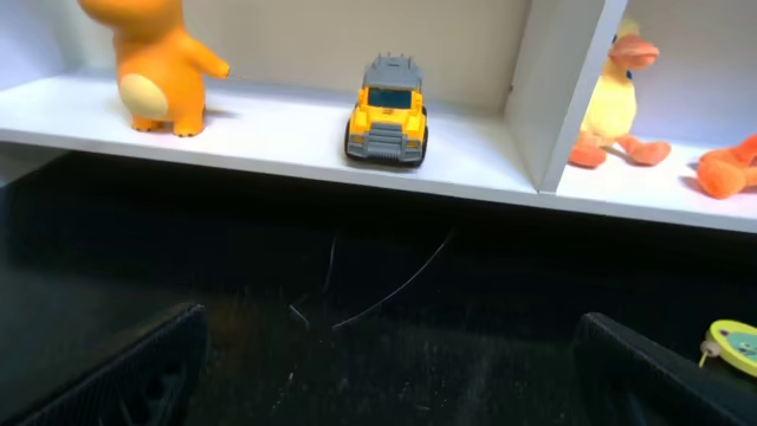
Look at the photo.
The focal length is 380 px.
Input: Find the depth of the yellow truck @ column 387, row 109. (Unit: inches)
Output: approximately 11.1 in
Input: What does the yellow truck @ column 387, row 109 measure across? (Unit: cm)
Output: approximately 5.5 cm
